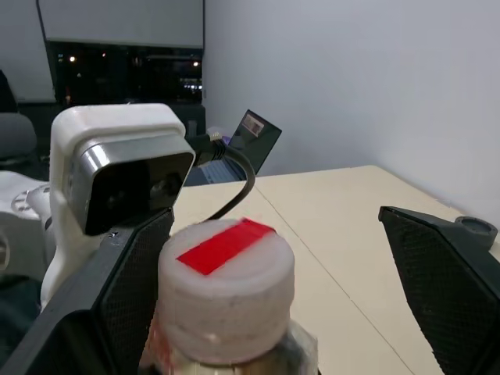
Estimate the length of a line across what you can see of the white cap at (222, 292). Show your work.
True size: about 3.6 cm
Edges: (158, 292), (293, 292)
Apparent size = 293 - 158 = 135 px
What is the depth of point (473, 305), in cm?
6.2
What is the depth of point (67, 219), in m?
0.119
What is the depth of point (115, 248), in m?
0.070
